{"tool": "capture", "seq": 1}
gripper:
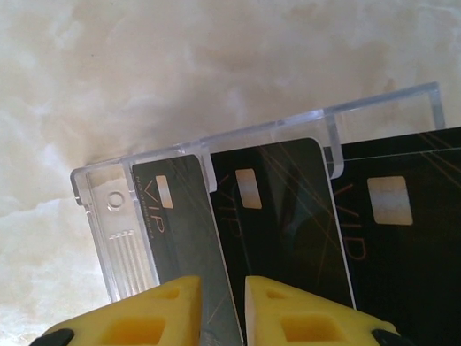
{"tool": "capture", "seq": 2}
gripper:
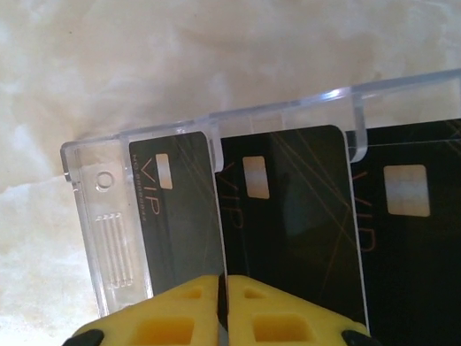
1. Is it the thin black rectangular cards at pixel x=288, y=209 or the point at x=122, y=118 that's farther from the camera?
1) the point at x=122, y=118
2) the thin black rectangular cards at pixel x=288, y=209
1) the point at x=122, y=118
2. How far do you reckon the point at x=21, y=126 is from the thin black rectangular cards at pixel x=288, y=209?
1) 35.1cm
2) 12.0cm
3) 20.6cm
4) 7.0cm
2) 12.0cm
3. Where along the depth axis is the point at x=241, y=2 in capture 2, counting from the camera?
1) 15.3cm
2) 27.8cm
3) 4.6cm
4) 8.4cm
1) 15.3cm
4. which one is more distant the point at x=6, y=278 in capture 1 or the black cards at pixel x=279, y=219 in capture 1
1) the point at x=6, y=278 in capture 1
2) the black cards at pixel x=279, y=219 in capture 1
1) the point at x=6, y=278 in capture 1
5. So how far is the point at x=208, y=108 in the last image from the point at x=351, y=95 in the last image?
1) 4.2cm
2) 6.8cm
2) 6.8cm
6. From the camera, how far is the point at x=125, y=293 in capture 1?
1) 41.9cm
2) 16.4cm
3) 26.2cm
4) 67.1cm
2) 16.4cm
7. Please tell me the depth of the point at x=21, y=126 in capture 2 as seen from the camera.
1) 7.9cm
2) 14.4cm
2) 14.4cm
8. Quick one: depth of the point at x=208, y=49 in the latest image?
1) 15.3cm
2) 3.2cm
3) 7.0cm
1) 15.3cm
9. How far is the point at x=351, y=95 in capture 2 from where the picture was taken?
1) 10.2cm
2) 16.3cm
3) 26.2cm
2) 16.3cm
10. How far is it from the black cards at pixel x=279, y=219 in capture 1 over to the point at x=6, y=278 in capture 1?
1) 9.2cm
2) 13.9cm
2) 13.9cm
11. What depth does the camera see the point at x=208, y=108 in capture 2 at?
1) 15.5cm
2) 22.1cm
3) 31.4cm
1) 15.5cm
